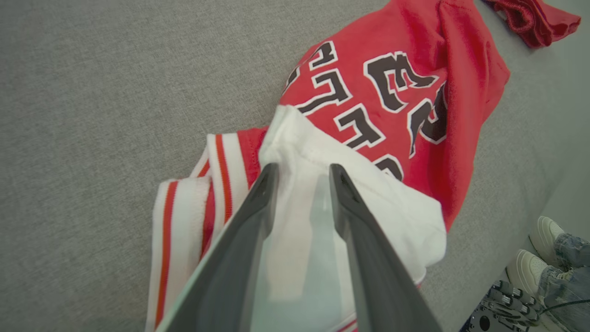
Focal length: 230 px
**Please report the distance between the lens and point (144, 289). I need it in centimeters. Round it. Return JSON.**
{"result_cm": 11}

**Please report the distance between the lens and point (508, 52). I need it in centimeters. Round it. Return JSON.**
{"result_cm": 29}

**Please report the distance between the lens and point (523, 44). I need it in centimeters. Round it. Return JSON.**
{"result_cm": 31}

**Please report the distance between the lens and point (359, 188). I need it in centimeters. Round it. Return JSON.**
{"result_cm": 11}

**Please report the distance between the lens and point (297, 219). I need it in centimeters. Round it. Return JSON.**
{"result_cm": 11}

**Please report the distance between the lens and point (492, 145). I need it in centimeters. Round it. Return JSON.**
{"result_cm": 22}

